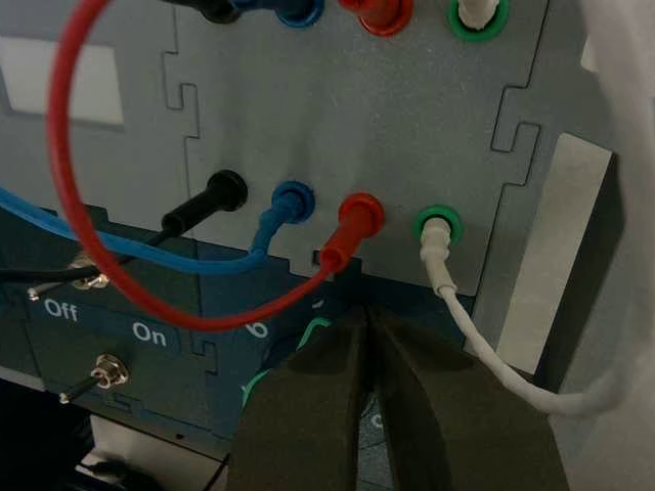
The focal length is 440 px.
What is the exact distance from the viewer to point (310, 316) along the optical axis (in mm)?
159

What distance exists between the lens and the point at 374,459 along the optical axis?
7.02 inches

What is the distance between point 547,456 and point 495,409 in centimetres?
1.0

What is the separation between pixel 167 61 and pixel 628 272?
0.488 ft

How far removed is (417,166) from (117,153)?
10.5 cm

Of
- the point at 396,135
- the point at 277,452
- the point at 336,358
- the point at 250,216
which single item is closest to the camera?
the point at 277,452

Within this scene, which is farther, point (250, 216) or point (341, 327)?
point (250, 216)

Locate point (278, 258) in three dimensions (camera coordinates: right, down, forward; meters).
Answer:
(-0.017, 0.004, 0.153)

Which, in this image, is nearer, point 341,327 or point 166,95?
point 341,327

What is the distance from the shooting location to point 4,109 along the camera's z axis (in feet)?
0.536

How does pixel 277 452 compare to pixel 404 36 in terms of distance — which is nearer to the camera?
pixel 277 452

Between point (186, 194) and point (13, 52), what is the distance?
76 mm

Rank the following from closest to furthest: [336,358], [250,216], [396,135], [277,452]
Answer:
[277,452], [336,358], [396,135], [250,216]

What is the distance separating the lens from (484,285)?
13.3 centimetres

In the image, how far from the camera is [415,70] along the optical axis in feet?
0.374

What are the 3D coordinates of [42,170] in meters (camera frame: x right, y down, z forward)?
(-0.109, -0.029, 0.170)

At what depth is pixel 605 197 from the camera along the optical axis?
4.93 inches

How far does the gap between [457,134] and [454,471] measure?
0.084 metres

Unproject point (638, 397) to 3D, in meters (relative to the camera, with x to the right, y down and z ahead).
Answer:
(0.165, 0.081, 0.224)

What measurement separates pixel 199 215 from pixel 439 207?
0.070m

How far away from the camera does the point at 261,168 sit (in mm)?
140

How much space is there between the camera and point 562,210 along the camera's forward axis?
196mm

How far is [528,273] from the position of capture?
210 mm
